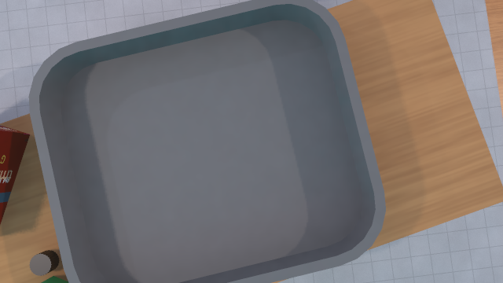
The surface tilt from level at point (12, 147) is 90 deg.
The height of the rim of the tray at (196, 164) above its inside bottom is 40 millimetres.
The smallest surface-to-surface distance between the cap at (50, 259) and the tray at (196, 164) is 24 millimetres.
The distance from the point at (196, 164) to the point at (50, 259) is 147 millimetres.
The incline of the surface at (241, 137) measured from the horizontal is 0 deg.
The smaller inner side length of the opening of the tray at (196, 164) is 203 millimetres.
